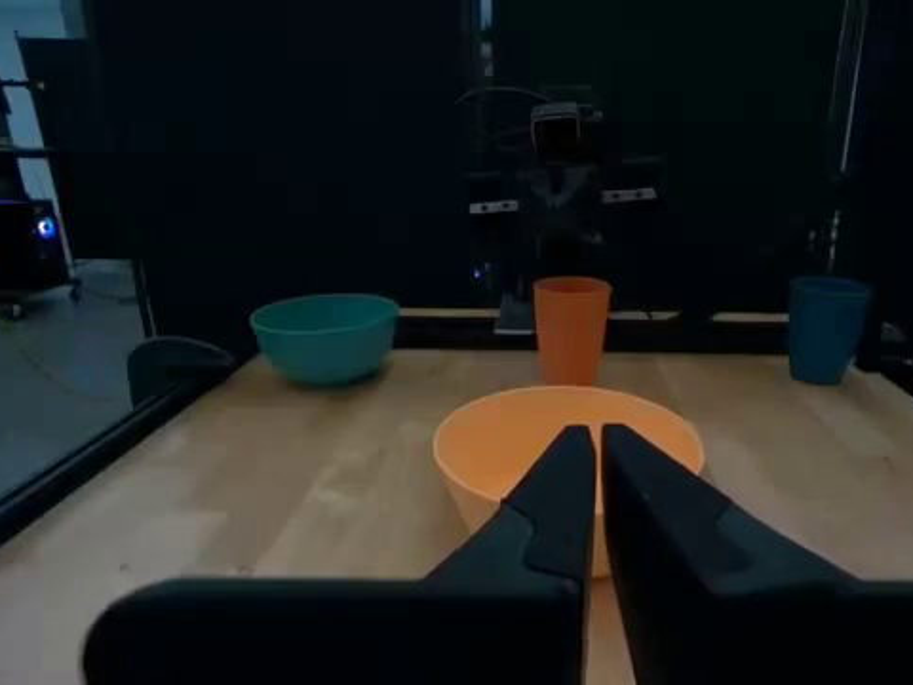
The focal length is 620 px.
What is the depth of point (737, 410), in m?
0.590
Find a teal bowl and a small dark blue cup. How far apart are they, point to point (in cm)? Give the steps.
Teal bowl: pixel (326, 333), depth: about 59.1 cm
Small dark blue cup: pixel (828, 301), depth: about 62.1 cm
Gap in the image plane: about 49.9 cm
Depth gap = 62.1 - 59.1 = 3.0 cm
Straight-line distance = sqrt(gap in the image plane^2 + depth gap^2) = sqrt(49.9^2 + 3.0^2) = 50.0 cm
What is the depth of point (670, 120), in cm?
92.8
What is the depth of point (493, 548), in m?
0.064
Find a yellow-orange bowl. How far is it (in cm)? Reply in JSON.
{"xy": [499, 430], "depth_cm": 41.0}
